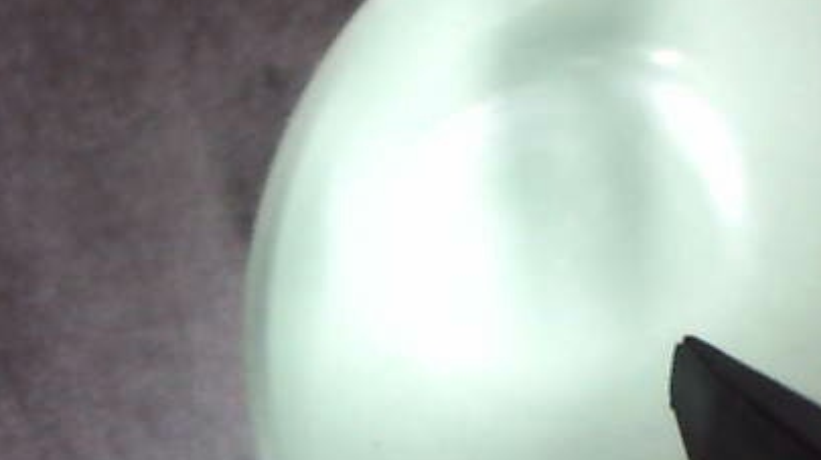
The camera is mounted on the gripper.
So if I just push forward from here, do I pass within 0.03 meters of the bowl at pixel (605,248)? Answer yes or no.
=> No.
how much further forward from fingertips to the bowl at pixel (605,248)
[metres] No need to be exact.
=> 0.06
